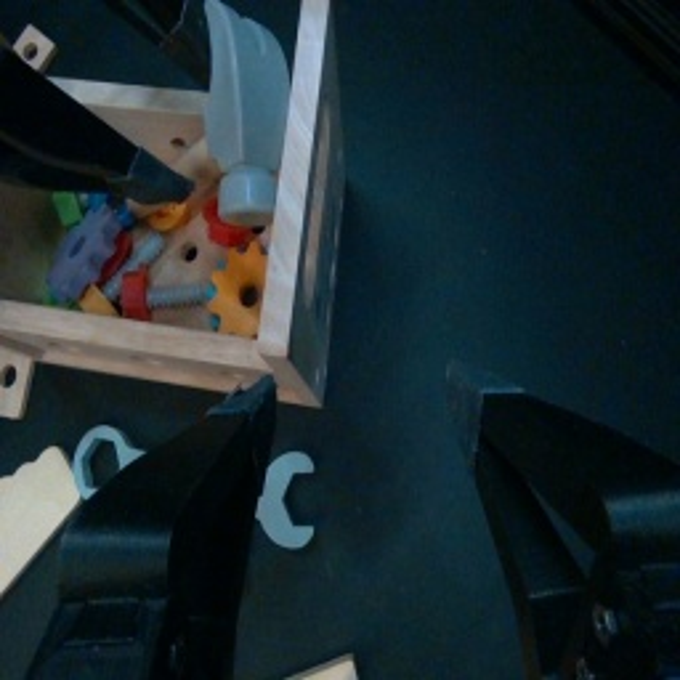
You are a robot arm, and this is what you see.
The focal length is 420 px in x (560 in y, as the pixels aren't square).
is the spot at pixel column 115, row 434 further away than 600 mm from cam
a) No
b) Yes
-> a) No
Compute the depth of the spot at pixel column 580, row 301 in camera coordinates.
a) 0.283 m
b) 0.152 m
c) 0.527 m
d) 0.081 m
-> a) 0.283 m
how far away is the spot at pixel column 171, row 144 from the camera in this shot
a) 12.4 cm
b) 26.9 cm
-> b) 26.9 cm
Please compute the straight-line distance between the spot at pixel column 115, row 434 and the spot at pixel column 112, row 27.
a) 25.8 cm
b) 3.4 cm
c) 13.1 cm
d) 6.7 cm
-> a) 25.8 cm
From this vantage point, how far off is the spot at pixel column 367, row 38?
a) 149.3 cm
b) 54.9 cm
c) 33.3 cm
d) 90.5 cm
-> c) 33.3 cm
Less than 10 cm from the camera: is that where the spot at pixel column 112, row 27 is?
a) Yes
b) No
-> b) No
